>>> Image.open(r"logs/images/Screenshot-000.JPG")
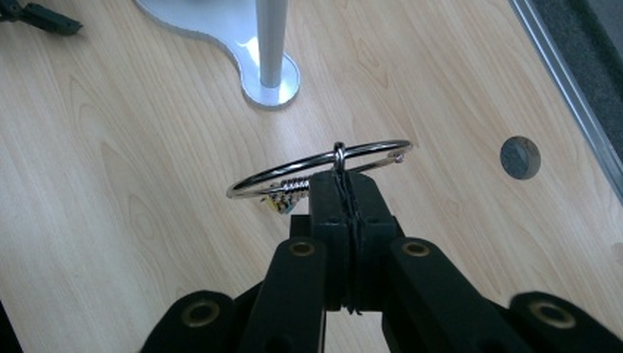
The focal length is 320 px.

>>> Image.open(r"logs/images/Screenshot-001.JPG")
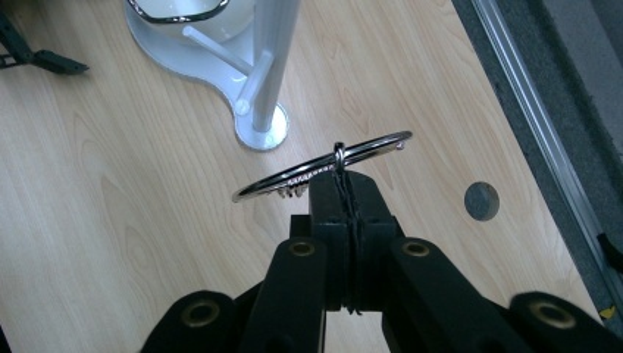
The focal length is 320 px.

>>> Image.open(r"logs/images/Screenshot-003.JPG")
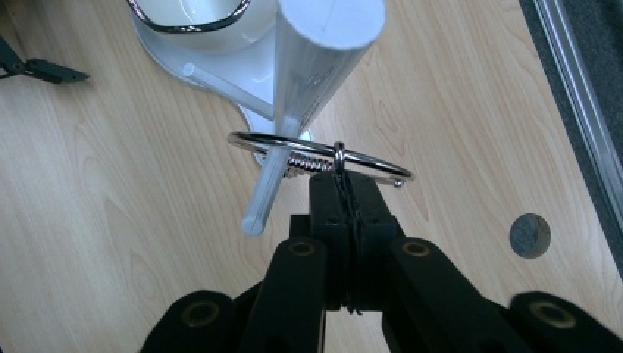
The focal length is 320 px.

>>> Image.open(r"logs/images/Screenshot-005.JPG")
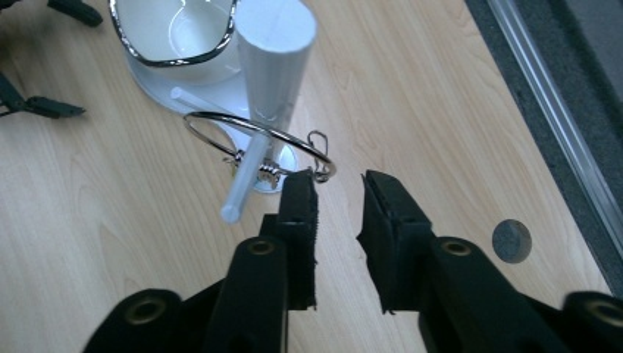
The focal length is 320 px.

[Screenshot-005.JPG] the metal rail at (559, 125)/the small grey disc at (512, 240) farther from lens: The metal rail
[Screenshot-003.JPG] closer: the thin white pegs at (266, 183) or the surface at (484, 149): The thin white pegs at (266, 183)
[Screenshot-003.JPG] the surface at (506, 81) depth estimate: 13.4 in
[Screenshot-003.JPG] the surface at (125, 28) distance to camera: 11.7 in
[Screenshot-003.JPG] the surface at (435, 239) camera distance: 13.0 in
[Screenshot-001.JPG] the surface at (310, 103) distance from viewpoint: 14.5 in
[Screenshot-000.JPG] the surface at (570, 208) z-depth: 13.8 in
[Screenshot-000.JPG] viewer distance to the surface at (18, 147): 11.3 in
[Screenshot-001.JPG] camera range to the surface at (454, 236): 15.1 in
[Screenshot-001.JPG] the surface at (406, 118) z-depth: 15.2 in
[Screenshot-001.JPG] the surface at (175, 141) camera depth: 13.3 in
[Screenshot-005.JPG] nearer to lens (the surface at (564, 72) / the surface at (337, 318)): The surface at (337, 318)
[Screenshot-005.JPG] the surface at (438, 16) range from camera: 14.8 in
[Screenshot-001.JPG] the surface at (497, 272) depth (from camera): 15.3 in
